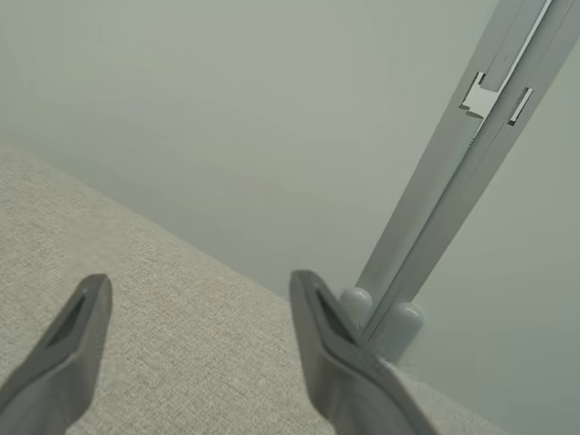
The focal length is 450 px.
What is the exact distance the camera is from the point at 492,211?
50.8 centimetres

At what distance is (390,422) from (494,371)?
1.788ft

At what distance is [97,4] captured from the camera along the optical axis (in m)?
0.603

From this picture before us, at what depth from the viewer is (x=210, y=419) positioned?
7.37 inches

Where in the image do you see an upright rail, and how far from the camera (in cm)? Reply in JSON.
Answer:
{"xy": [476, 132], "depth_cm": 48.5}

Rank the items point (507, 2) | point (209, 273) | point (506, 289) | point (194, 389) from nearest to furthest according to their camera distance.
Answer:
1. point (194, 389)
2. point (209, 273)
3. point (507, 2)
4. point (506, 289)

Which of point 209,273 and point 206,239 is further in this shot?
point 206,239

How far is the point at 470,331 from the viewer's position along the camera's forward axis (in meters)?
0.553

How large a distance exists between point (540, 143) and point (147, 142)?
45.9cm

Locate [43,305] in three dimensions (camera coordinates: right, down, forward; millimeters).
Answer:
(-123, 44, 207)

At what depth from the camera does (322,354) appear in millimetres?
84

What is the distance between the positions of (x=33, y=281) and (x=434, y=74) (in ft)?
1.355

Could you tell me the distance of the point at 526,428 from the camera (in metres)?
0.557

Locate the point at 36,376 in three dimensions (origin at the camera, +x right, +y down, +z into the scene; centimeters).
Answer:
(-4.4, 2.8, 7.0)

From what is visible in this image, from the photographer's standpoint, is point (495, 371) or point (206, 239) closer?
point (495, 371)

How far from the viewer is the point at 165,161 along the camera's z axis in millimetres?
632

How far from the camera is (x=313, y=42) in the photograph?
51.1 centimetres

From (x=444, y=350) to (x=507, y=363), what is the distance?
0.062 meters
